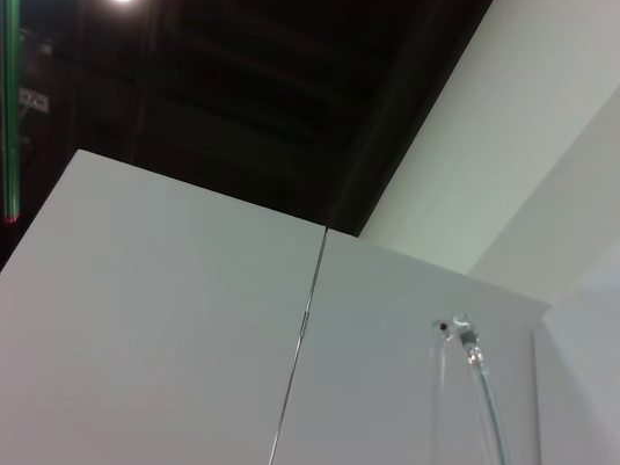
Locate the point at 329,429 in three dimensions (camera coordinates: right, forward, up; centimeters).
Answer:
(2.5, 87.0, -24.2)

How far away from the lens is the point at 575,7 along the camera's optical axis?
5.236ft

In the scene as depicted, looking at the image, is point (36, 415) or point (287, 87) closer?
point (36, 415)

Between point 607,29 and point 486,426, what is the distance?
0.89 m

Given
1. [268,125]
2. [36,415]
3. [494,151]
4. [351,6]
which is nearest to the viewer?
[36,415]

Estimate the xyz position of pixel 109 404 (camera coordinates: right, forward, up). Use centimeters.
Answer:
(-22.3, 80.3, -19.1)

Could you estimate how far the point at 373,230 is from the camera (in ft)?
9.39

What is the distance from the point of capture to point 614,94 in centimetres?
129.0

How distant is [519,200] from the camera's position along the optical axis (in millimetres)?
1546

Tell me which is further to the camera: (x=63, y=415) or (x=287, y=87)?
(x=287, y=87)

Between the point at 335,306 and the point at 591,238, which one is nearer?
the point at 335,306

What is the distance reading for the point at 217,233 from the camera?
98.6cm

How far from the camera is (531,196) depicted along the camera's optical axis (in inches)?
58.69

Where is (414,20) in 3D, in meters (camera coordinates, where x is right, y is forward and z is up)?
(0.364, 2.430, 0.740)

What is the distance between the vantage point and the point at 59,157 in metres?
3.45

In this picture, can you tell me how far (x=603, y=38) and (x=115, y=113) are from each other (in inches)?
90.02

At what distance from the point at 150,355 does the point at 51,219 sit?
8.92 inches

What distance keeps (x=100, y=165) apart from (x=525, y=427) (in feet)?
2.26

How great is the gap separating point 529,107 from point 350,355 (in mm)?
987

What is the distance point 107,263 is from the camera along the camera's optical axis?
90.6 centimetres

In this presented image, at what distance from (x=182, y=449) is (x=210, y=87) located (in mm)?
2340

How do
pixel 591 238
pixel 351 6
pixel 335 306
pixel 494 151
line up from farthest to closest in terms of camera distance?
1. pixel 351 6
2. pixel 494 151
3. pixel 591 238
4. pixel 335 306

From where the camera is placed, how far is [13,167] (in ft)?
10.77
